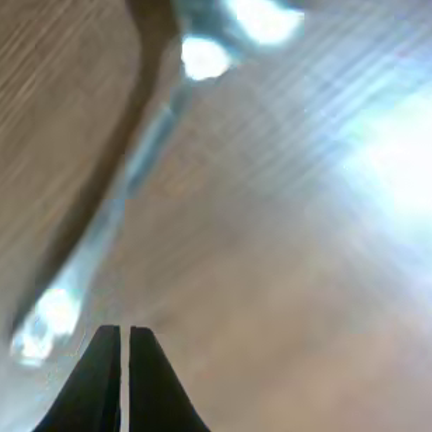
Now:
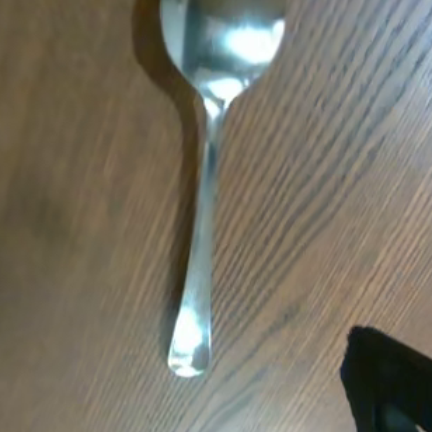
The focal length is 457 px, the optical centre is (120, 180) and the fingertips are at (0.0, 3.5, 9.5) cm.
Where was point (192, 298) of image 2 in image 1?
[71, 279]
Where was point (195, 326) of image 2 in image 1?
[63, 310]
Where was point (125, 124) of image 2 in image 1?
[71, 41]
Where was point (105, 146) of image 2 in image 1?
[33, 61]
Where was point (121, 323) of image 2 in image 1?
out of view
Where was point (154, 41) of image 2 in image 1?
out of view
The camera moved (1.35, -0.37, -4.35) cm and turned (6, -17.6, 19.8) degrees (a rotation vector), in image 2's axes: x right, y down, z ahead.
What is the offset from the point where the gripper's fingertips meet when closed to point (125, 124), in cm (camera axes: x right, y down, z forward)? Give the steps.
In image 1: (71, 41)
Lens distortion: small
Corrected for the turn = (71, 41) rotated by (-6, 17.6, -19.8) degrees = (174, 91)
Disparity in x = 174 − 125 = 49 px
Pixels from centre = 174 − 120 = 54 px
Depth = (focal length × move right − pixels from centre × move ahead) ÷ disparity = (457 × 1.35 − 54 × (-4.35)) ÷ 49 = (616.95 − (-234.9)) ÷ 49 = 851.85 ÷ 49 = 17.4 cm
Right of the camera = (x − centre x) × depth ÷ focal length = (125 − 120) × 17.4 ÷ 457 = 0.2 cm
Down from the camera = (y − centre y) × depth ÷ focal length = (124 − 180) × 17.4 ÷ 457 = -2.1 cm
Offset = (right, down, depth) − fingertips = (0.2, -2.1, 17.4) − (0.0, 3.5, 9.5) = (0.2, -5.6, 7.9) cm
Would the fingertips close on that exact spot? no
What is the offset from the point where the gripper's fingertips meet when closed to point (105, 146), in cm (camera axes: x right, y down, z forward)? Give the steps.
In image 1: (33, 61)
Lens distortion: small
Corrected for the turn = (33, 61) rotated by (-6, 17.6, -19.8) degrees = (147, 124)
Disparity in x = 147 − 105 = 42 px
Pixels from centre = 147 − 120 = 27 px
Depth = (focal length × move right − pixels from centre × move ahead) ÷ disparity = (457 × 1.35 − 27 × (-4.35)) ÷ 42 = (616.95 − (-117.45)) ÷ 42 = 734.4 ÷ 42 = 17.5 cm
Right of the camera = (x − centre x) × depth ÷ focal length = (105 − 120) × 17.5 ÷ 457 = -0.6 cm
Down from the camera = (y − centre y) × depth ÷ focal length = (146 − 180) × 17.5 ÷ 457 = -1.3 cm
Offset = (right, down, depth) − fingertips = (-0.6, -1.3, 17.5) − (0.0, 3.5, 9.5) = (-0.6, -4.8, 8.0) cm
Would the fingertips close on that exact spot? no
